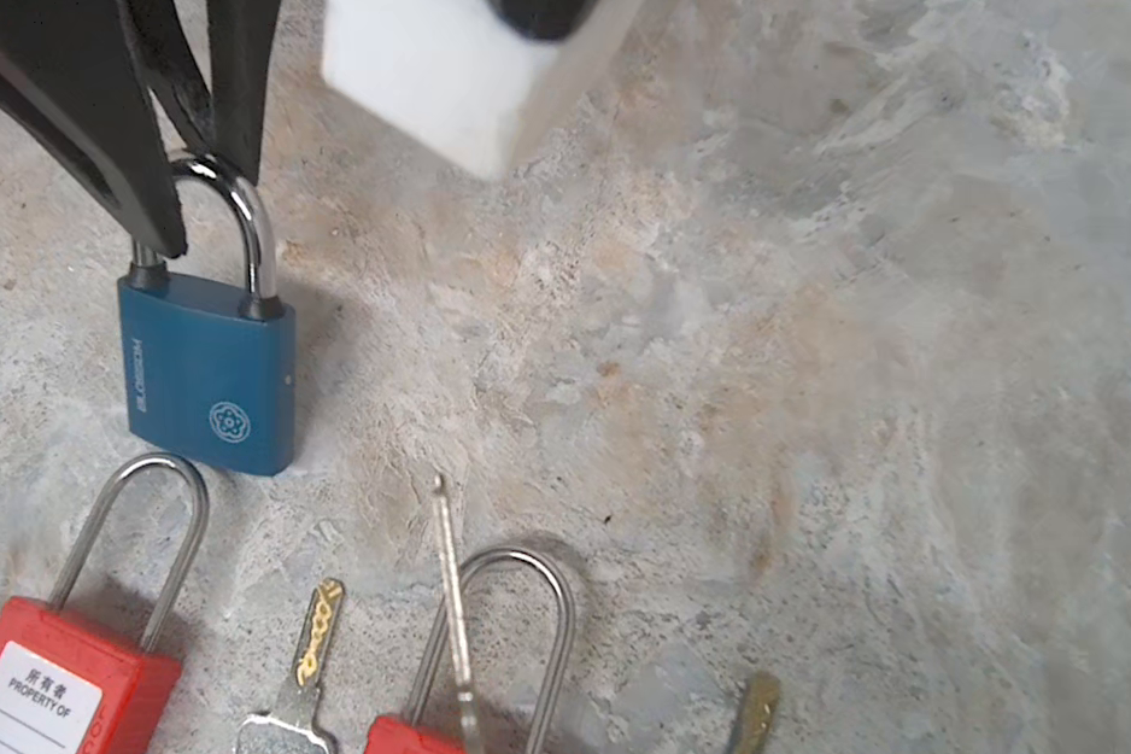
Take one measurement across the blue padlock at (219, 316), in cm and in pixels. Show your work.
True span ≈ 4.2 cm
Endpoints: (121, 316), (294, 316)
Span in pixels = 294 - 121 = 173 px
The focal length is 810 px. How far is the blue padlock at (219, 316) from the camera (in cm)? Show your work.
Distance from the camera = focal length × true span / span in pixels = 810 × 4.2 / 173 = 19.7 cm
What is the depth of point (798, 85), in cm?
22.5
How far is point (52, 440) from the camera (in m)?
0.223
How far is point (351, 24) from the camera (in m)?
0.086
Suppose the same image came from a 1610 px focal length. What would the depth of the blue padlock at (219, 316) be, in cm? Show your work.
Distance from the camera = focal length × true span / span in pixels = 1610 × 4.2 / 173 = 39.1 cm
